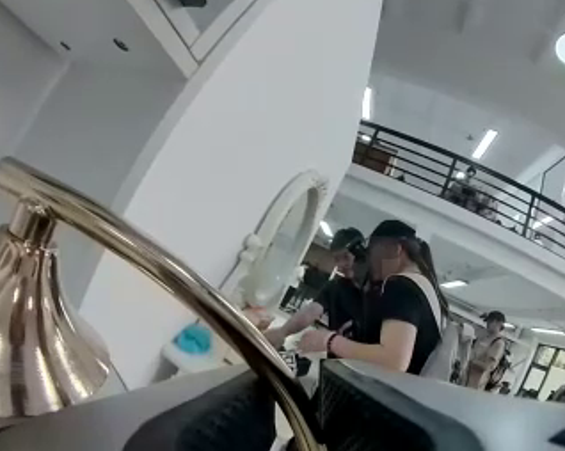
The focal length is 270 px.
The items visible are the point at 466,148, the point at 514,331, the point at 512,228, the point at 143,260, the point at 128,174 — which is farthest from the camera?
the point at 466,148

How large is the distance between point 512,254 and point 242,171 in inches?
172.99

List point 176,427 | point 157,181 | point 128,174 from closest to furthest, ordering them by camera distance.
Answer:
point 176,427
point 128,174
point 157,181

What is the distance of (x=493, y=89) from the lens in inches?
165.08

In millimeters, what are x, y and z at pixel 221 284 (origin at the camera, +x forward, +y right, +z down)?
(946, -222, 215)

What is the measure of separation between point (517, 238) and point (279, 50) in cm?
439.3

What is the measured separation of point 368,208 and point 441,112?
10.698 feet

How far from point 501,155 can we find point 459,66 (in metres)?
2.326

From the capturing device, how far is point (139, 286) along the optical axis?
0.567 metres

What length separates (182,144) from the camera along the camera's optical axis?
0.508m

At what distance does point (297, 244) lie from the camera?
1.544 metres

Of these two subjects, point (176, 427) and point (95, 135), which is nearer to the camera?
point (176, 427)

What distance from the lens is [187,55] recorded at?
0.167 metres

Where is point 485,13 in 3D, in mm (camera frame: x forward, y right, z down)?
(3328, 3609, -3883)

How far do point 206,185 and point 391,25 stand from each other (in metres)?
5.756

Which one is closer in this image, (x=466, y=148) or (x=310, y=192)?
(x=310, y=192)

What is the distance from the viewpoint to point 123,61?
19.3 cm

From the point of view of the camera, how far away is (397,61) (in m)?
4.734

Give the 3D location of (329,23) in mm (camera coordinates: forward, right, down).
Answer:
(781, 153, -689)

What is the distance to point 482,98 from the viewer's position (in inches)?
173.81

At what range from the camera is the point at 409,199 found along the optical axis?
11.879 ft

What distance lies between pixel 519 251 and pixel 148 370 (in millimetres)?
4652

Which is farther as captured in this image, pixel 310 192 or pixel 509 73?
pixel 509 73
